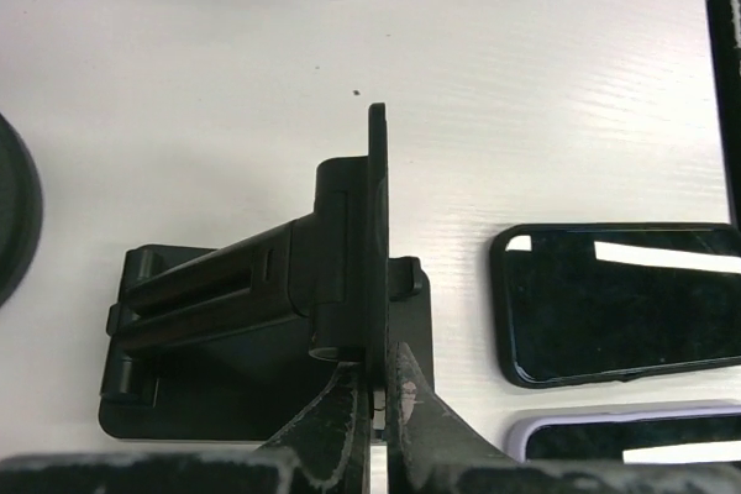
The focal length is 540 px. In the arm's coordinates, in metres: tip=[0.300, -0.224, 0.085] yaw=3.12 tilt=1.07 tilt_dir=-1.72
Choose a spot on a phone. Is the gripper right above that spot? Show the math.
Phone: at (624, 299)
Going straight down, the gripper lands at: (339, 363)
Gap right in the image ≈ 0.138 m
Gap up in the image ≈ 0.031 m
Image right, in the arm's axes = (cos(yaw), sin(yaw)) = (cos(3.12), sin(3.12)) = (-1.000, 0.022)
Image up, in the arm's axes = (-sin(yaw), cos(yaw)) = (-0.022, -1.000)
Move = gap right × image right + gap up × image up = 0.138 × (-1.000, 0.022) + 0.031 × (-0.022, -1.000) = (-0.139, -0.028) m
New position = tip + move = (0.300, -0.224) + (-0.139, -0.028) = (0.161, -0.252) m
Distance to move = √((-0.139)² + (-0.028)²) = 0.142 m
Lined up (within 0.02 m)? 0.142 ≥ 0.02, so no
